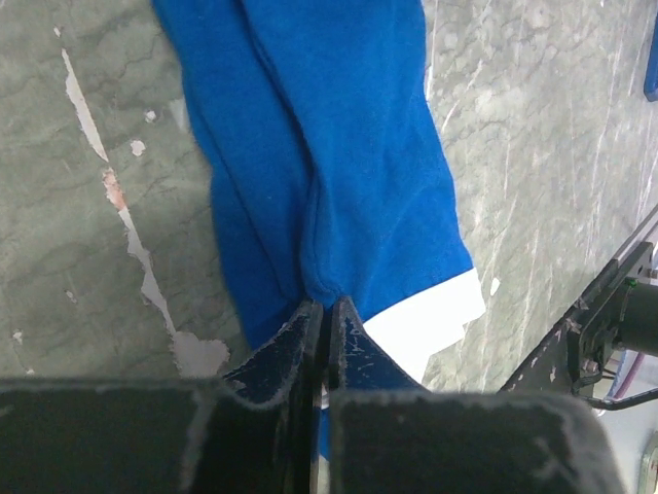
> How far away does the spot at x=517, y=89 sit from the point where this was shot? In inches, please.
9 in
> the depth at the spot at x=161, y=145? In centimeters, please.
12 cm
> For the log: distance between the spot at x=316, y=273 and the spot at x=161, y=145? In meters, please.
0.06 m
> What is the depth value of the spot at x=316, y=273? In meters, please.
0.14 m
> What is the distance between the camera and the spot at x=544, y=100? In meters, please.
0.26 m
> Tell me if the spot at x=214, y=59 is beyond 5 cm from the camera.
yes
